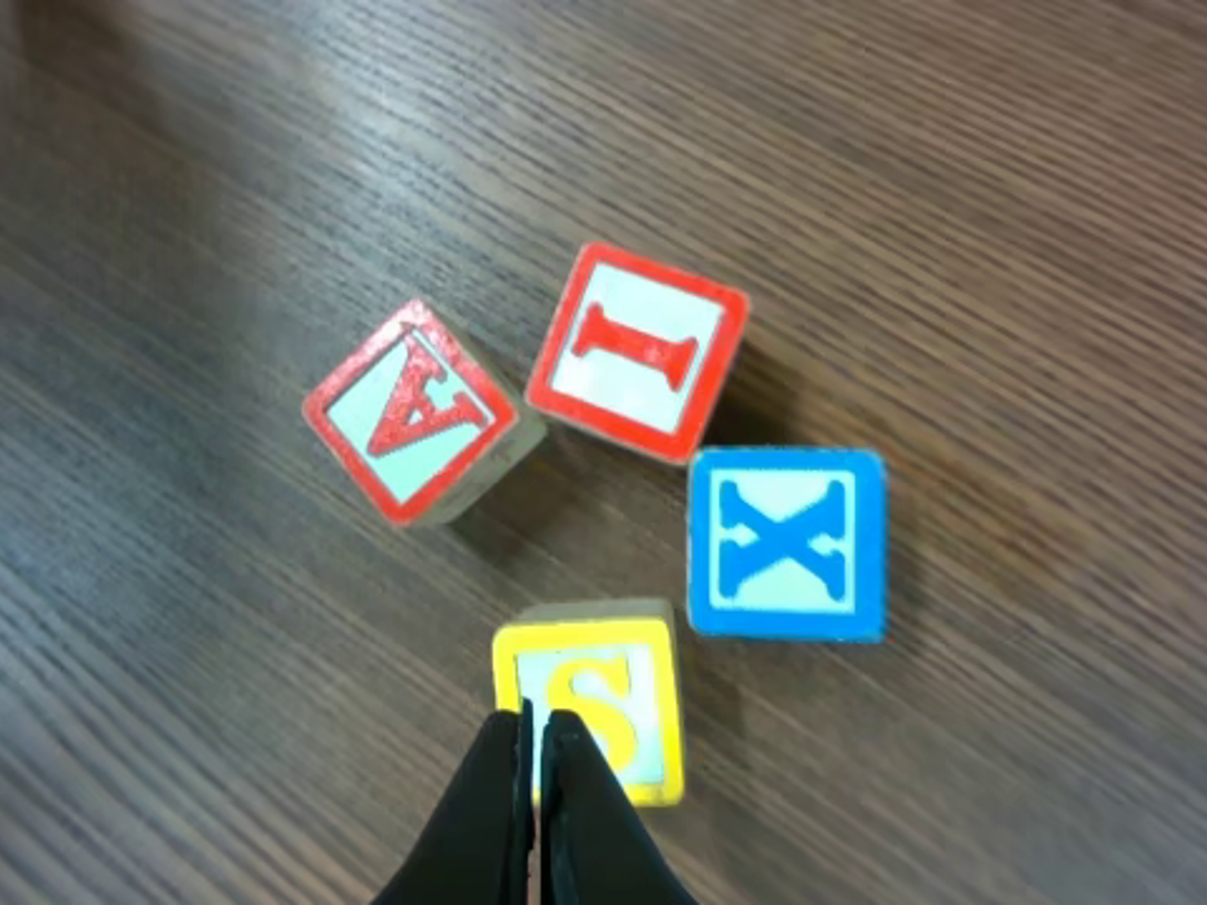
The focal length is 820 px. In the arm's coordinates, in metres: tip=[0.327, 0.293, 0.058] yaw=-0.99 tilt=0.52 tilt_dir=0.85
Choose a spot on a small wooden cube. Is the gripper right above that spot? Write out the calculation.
Small wooden cube: at (584, 654)
Spot straight below the gripper: (571, 680)
Offset right in the image: about 0.002 m
Offset up in the image: about 0.005 m
Image right, in the arm's axes = (cos(yaw), sin(yaw)) = (cos(-0.99), sin(-0.99)) = (0.549, -0.836)
Image up, in the arm's axes = (-sin(yaw), cos(yaw)) = (0.836, 0.549)
Move = offset right * image right + offset up * image up = 0.002 * (0.549, -0.836) + 0.005 * (0.836, 0.549) = (0.005, 0.001) m
Target = tip + move = (0.327, 0.293) + (0.005, 0.001) = (0.332, 0.294) m
Distance to move = sqrt(0.005^2 + 0.001^2) = 0.005 m
Lined up (within 0.02 m)? 0.005 < 0.02, so yes
